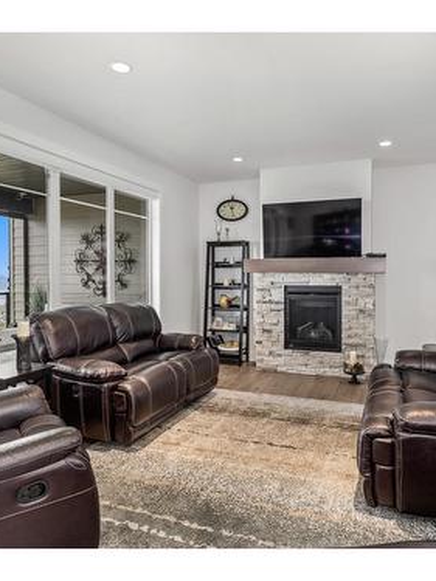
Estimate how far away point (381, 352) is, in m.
5.004
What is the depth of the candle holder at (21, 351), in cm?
287.7
